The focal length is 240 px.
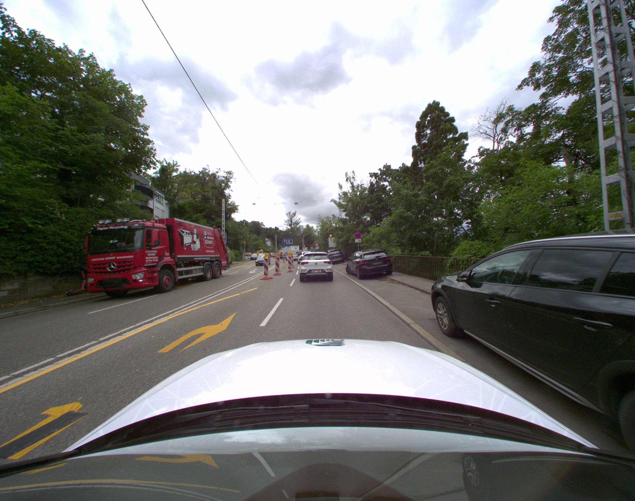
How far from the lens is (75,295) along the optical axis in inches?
419

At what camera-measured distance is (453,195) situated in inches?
569

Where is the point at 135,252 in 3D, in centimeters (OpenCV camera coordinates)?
(-800, 15, 1019)

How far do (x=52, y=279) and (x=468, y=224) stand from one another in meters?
21.3

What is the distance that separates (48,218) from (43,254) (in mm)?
1531

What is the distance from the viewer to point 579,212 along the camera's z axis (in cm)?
632

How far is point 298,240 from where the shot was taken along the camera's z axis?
2971 inches

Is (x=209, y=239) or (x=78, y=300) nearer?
(x=78, y=300)

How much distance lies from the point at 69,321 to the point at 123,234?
634 centimetres

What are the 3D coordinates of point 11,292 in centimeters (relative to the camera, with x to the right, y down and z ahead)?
(-1160, 161, 887)

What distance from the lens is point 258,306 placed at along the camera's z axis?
692cm

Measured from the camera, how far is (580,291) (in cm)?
180

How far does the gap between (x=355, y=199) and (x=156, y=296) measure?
70.2 ft

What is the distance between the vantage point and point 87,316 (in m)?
6.77

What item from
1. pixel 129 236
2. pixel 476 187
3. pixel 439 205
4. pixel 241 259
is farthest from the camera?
pixel 241 259

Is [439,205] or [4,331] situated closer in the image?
[4,331]

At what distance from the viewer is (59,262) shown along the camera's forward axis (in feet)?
34.0

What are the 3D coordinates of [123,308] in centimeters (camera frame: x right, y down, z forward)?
(-622, 185, 747)

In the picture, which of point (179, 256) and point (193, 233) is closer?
point (179, 256)

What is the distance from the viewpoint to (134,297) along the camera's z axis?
1011 centimetres

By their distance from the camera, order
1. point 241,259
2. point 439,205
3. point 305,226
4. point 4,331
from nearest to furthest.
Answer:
point 4,331
point 439,205
point 241,259
point 305,226

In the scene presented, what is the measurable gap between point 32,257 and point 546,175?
18.1m

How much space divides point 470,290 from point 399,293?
4.69 meters
